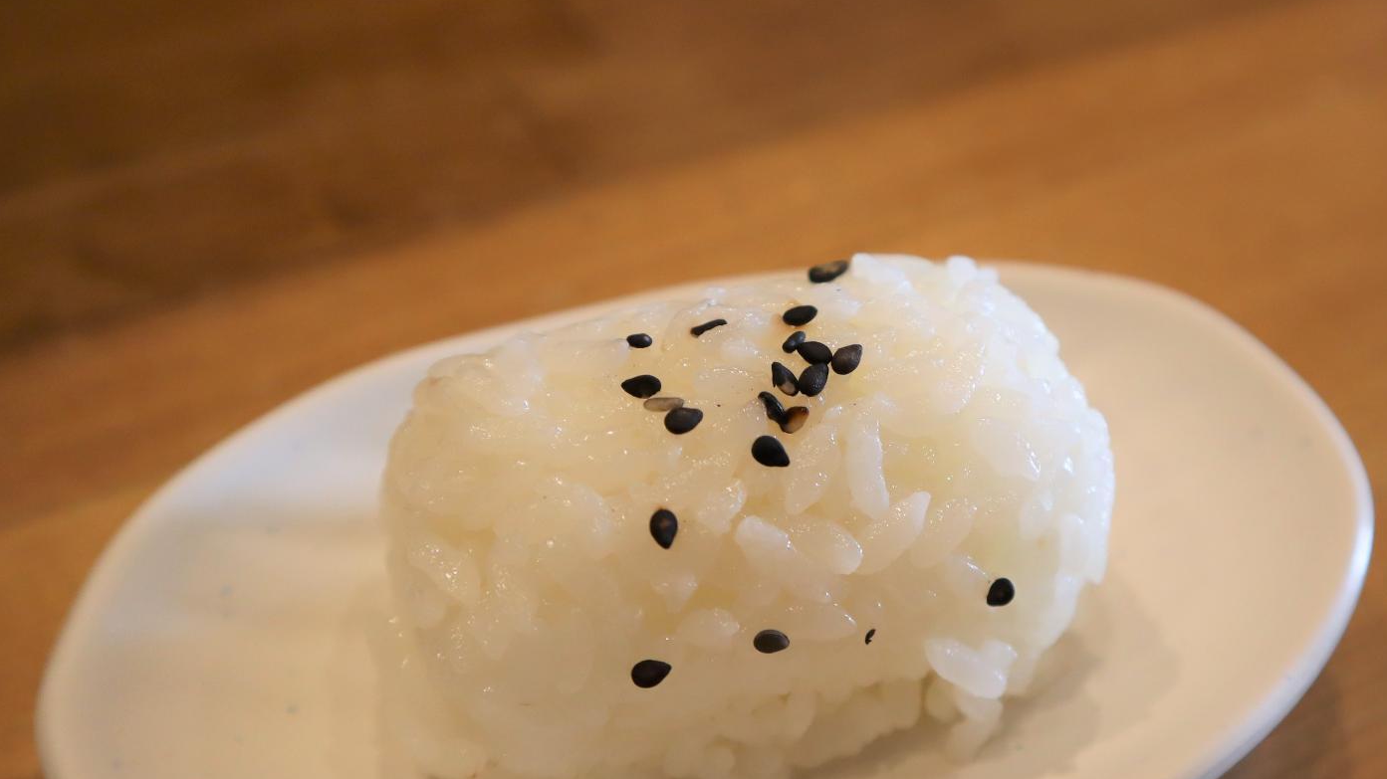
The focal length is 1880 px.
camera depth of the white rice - 17.0 cm
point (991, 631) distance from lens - 18.2 cm
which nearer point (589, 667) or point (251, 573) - point (589, 667)
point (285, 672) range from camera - 19.3 cm
